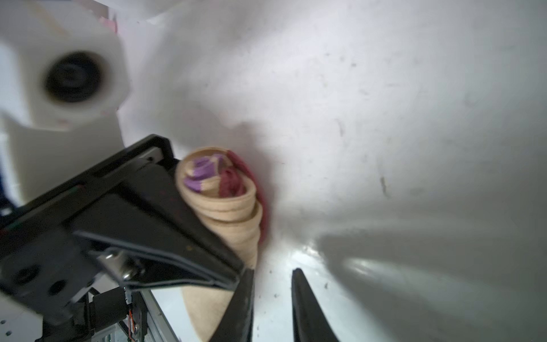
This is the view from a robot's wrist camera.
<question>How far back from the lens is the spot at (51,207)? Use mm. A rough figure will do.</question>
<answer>around 91 mm</answer>
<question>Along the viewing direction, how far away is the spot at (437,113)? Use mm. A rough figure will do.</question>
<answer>around 66 mm</answer>
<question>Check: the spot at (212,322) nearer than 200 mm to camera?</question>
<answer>yep</answer>
